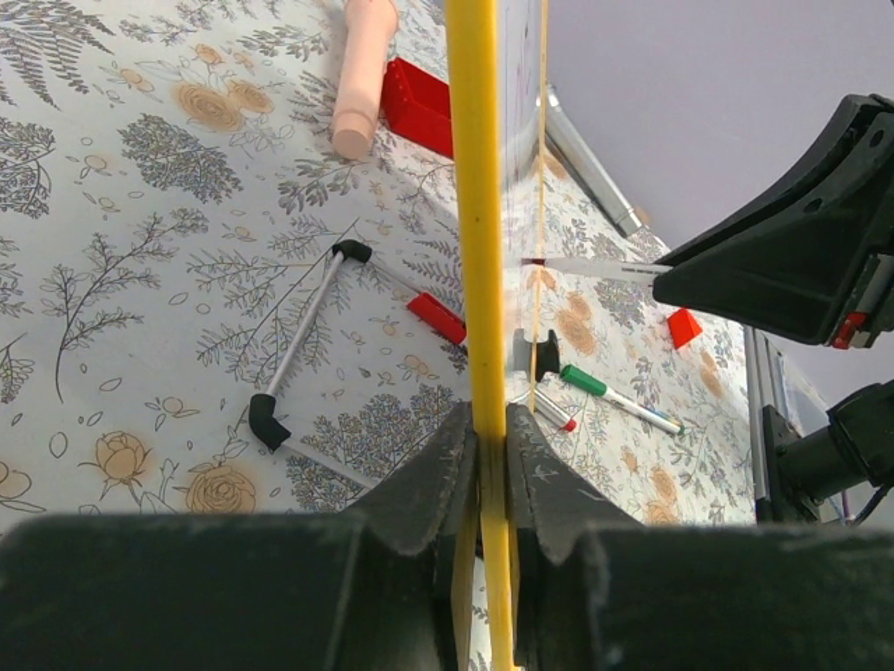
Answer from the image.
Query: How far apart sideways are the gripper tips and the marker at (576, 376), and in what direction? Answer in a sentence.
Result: For the fingers to line up with the marker at (576, 376), the hand should shift 6.0 cm to the right.
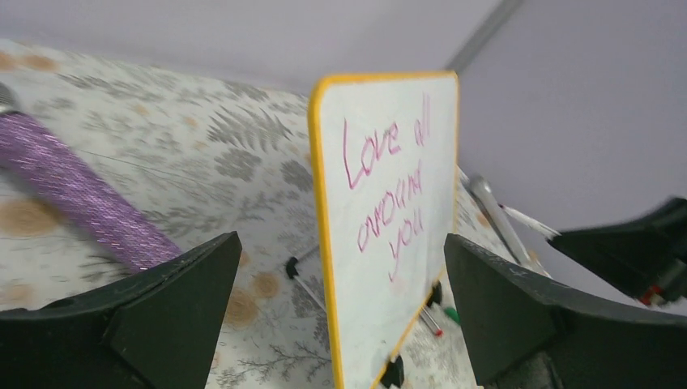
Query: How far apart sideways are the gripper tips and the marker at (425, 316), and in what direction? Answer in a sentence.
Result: For the fingers to line up with the marker at (425, 316), the hand should shift 10.8 cm to the right.
